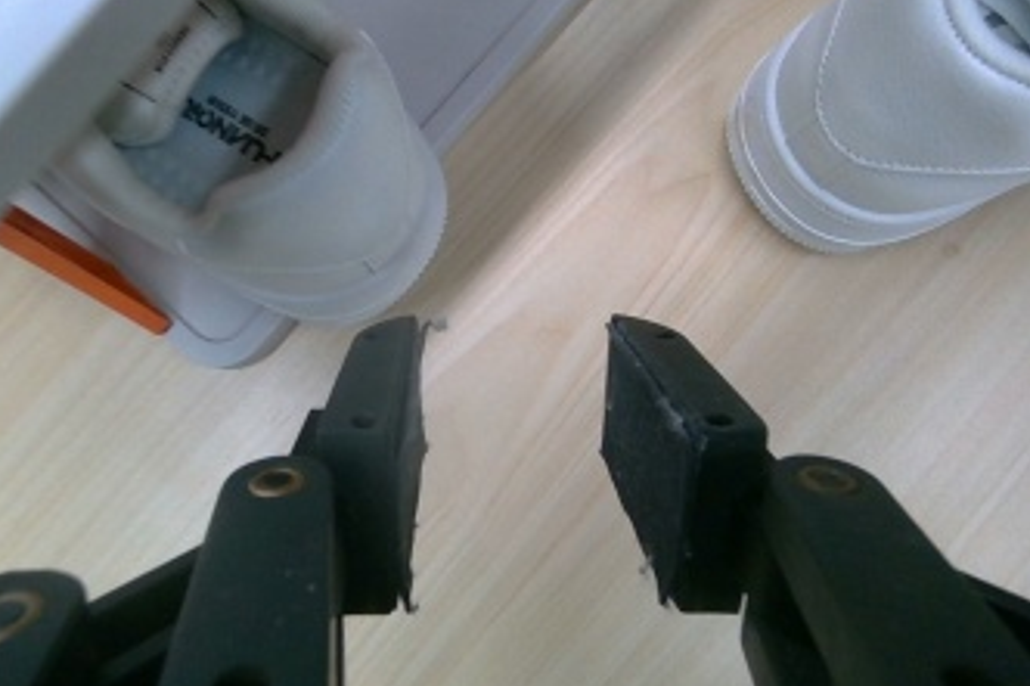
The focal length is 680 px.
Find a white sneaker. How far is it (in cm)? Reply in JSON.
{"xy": [274, 178], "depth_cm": 15.1}
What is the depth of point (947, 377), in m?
0.247
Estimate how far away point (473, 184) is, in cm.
26.3
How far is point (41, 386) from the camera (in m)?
0.264
